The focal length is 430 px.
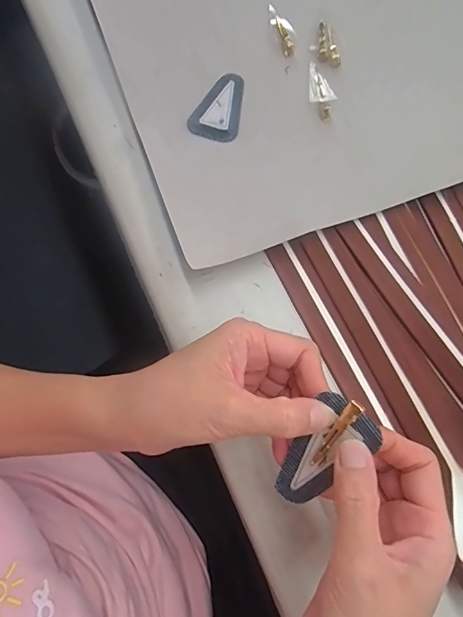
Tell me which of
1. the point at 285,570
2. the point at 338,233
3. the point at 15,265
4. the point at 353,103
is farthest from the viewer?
the point at 15,265

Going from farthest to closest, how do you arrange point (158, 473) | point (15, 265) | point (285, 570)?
point (15, 265) > point (158, 473) > point (285, 570)

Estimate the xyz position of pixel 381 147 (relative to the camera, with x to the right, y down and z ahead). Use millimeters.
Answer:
(124, -133, 355)

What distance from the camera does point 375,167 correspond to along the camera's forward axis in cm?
35.0

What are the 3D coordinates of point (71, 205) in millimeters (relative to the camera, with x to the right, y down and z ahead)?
(-573, -369, 1557)

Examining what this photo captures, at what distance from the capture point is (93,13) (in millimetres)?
407

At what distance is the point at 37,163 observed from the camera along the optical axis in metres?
1.365

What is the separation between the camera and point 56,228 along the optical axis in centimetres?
158.8

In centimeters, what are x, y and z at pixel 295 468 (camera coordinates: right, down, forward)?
(3.6, 9.0, 24.4)

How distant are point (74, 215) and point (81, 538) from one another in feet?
4.688

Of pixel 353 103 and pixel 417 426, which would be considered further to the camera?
pixel 353 103

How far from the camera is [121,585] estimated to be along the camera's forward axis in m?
0.324

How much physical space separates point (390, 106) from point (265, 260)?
0.177 meters

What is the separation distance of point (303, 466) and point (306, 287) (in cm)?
14.0

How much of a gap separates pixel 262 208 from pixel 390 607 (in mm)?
262

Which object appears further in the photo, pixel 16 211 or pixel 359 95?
pixel 16 211

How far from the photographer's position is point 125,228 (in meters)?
0.355

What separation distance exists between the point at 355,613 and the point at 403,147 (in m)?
0.326

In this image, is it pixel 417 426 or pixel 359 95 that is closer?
pixel 417 426

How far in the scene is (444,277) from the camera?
33.5 centimetres

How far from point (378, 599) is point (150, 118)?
1.203 ft

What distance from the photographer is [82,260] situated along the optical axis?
5.535 feet

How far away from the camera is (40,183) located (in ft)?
4.651
